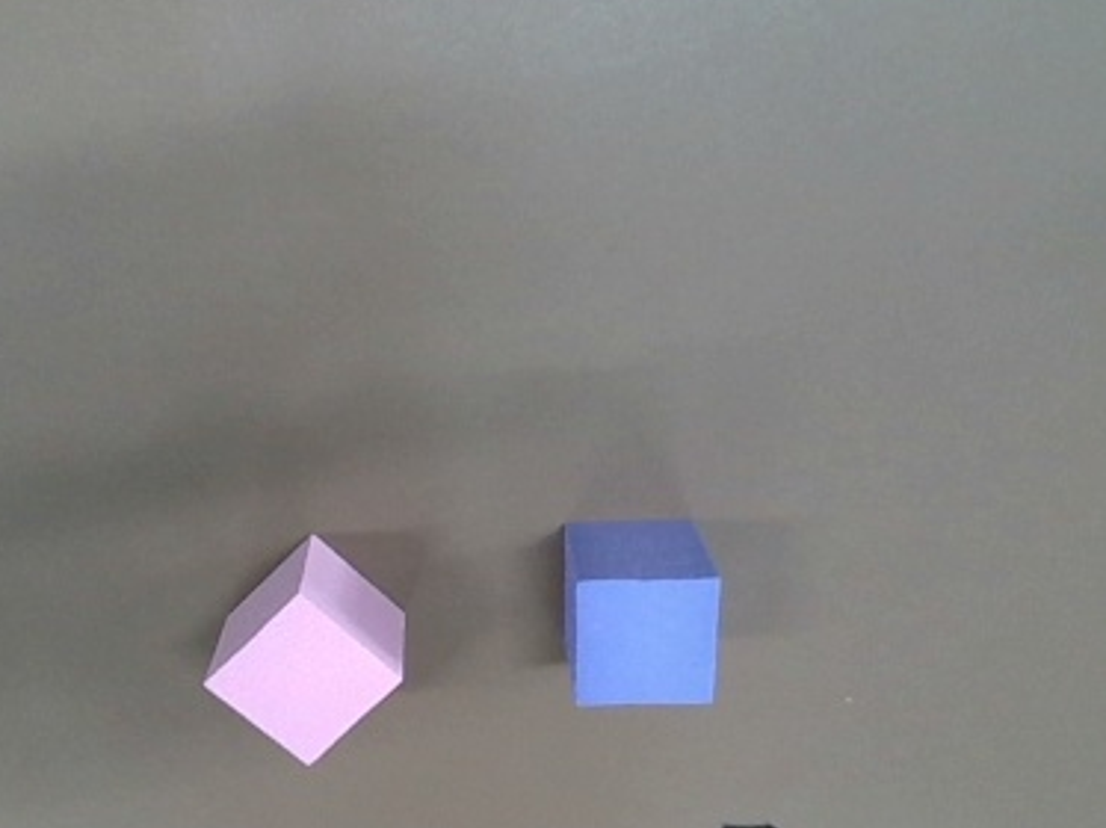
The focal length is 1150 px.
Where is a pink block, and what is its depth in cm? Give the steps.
Pixel: (311, 643)
Endpoints: (246, 717), (374, 589)
Apparent size = √((374 − 246)² + (717 − 589)²) = 181 px
True size ≈ 7.9 cm
Distance from the camera = focal length × true size / apparent size = 1150 × 7.9 / 181 = 50.2 cm
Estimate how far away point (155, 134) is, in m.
0.47
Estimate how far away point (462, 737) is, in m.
0.56
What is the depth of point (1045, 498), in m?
0.52
